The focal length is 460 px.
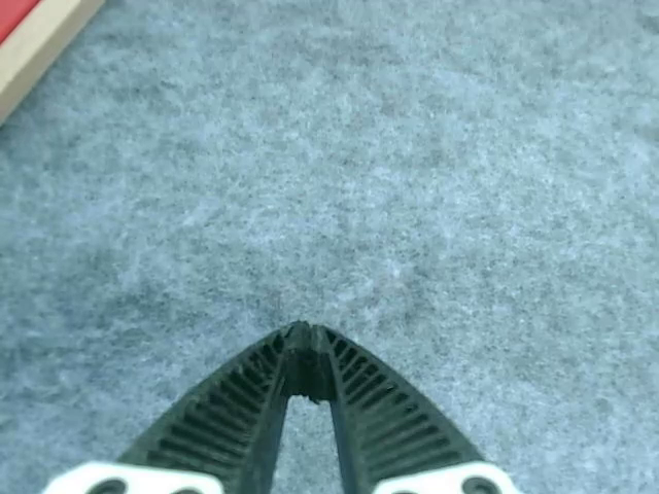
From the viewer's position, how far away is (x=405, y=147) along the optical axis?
16.6 cm

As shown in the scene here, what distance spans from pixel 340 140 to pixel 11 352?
0.116 metres

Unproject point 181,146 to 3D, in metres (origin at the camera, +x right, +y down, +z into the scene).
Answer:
(-0.052, -0.032, 0.149)

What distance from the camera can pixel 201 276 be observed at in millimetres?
141

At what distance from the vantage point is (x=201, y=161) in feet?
0.491

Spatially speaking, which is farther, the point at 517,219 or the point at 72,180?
the point at 517,219

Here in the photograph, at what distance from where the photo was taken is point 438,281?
0.156 metres

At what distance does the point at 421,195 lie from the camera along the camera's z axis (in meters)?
0.162

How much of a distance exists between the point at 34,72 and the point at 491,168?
0.154m

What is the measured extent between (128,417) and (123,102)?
0.096 metres

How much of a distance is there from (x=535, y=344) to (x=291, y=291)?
8.5 centimetres

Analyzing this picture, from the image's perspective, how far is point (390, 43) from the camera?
17.5 cm

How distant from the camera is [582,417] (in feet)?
0.509

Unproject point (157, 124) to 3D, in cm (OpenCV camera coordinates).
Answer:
(-5.9, -4.0, 14.9)

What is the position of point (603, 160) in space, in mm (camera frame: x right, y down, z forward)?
(102, -34, 182)

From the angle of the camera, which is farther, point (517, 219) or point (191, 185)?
point (517, 219)

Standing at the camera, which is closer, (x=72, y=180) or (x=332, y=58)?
(x=72, y=180)

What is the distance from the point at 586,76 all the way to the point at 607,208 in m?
0.057

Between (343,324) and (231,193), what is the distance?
0.055 meters

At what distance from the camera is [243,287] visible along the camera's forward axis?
14.3 centimetres

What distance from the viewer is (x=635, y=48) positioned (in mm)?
199
